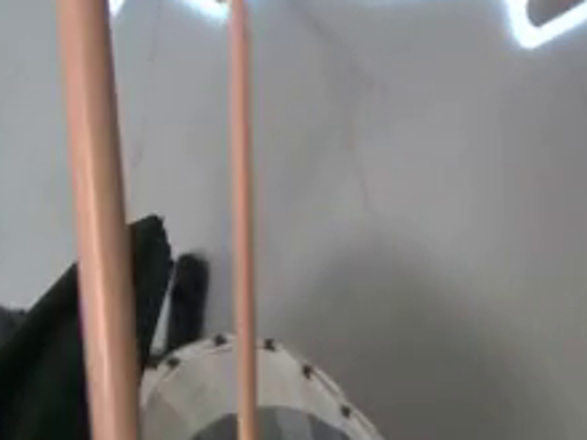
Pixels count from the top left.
* **the spot at (172, 84) camera depth:** 116 cm
* **the spot at (436, 268) range from camera:** 107 cm
* **camera range to the spot at (390, 332):** 105 cm
* **the spot at (396, 206) camera depth:** 109 cm
* **lens-to-spot at (308, 244) distance:** 109 cm
* **dist the spot at (396, 206) to the spot at (172, 84):** 33 cm
* **the spot at (326, 102) distance from the spot at (57, 217):** 36 cm
